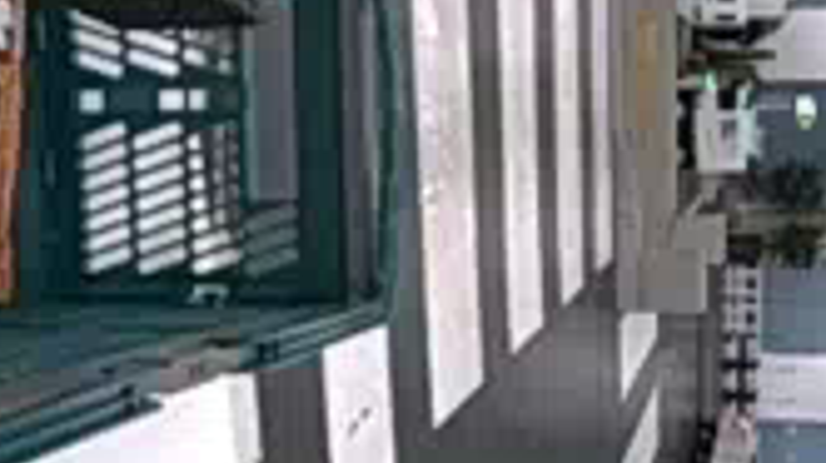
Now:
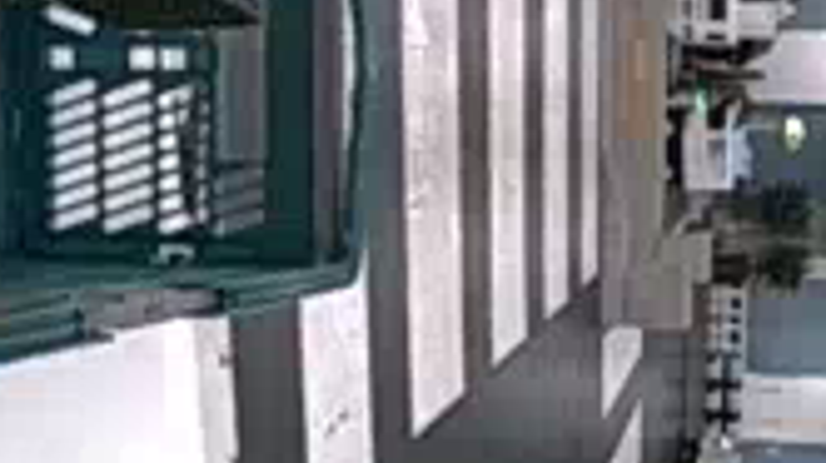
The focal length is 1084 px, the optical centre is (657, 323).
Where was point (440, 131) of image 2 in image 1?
[453, 127]
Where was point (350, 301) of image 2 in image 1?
hidden
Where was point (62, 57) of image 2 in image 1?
[91, 101]
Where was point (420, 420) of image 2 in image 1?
[440, 412]
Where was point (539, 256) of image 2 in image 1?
[554, 244]
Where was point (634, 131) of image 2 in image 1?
[645, 117]
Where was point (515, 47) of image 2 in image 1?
[525, 37]
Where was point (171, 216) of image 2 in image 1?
[204, 256]
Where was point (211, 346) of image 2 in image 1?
hidden
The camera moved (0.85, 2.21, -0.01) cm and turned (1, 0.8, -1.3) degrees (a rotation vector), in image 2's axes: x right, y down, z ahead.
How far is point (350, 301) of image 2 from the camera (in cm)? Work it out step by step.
Same point in image 1: hidden, so can't triangulate
Depth ≈ 280.0 cm
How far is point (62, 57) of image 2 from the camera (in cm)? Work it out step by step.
Same point in image 1: (91, 101)
Lens distortion: small
Without the rotation = (91, 101) rotated by (-1, -0.8, 1.3) degrees = (79, 106)
Shift in y = 106 − 57 = 49 px
Pixels from centre = 106 − 323 = -217 px
Depth = (focal length × move down − pixels from centre × move ahead) / shift = (1084 × 2.21 − (-217) × (-0.01)) / 49 = (2395.64 − 2.17) / 49 = 2393.47 / 49 = 48.8 cm
